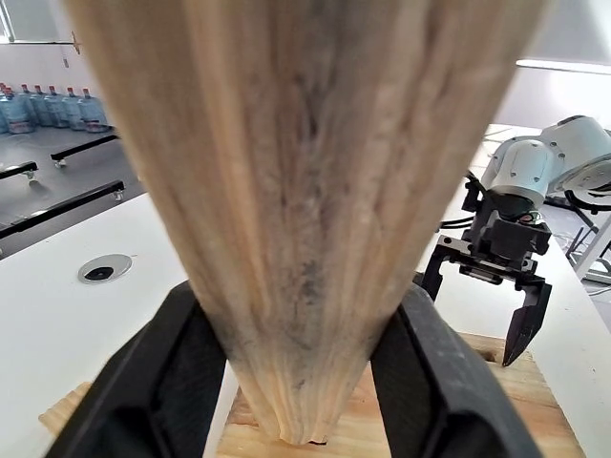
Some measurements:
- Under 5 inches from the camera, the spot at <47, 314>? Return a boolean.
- False
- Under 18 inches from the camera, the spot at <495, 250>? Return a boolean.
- True
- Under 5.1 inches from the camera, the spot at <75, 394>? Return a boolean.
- False
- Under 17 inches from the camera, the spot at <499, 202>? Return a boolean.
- True
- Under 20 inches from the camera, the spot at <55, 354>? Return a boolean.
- True
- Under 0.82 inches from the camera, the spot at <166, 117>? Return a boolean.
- False
